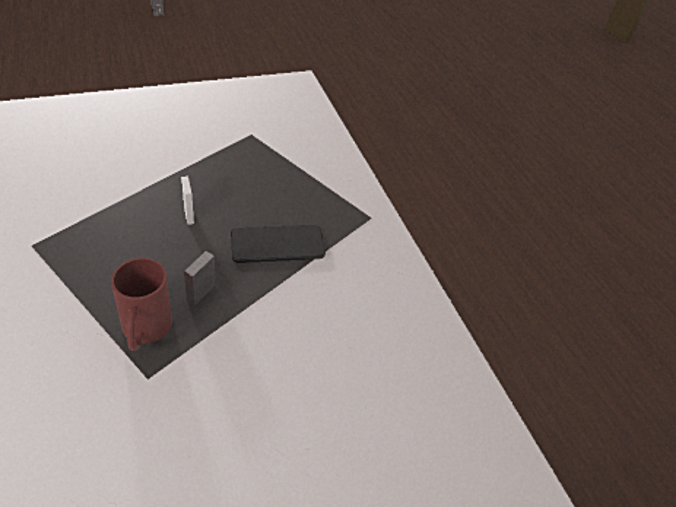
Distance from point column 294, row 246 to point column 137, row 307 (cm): 27.7 cm
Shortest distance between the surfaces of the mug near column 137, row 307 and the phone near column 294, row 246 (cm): 12.6 cm
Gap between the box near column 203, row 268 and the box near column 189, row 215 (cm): 12.0 cm
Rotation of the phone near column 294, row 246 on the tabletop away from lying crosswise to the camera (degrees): 10°
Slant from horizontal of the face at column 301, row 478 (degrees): 0°
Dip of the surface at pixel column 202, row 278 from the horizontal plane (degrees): 89°
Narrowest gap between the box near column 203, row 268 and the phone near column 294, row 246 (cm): 5.1 cm
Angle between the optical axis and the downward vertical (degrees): 43°
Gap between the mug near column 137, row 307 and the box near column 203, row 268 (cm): 2.9 cm
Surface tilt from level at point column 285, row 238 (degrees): 0°
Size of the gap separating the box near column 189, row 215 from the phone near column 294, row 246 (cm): 6.4 cm
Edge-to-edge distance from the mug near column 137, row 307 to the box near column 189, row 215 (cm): 15.9 cm
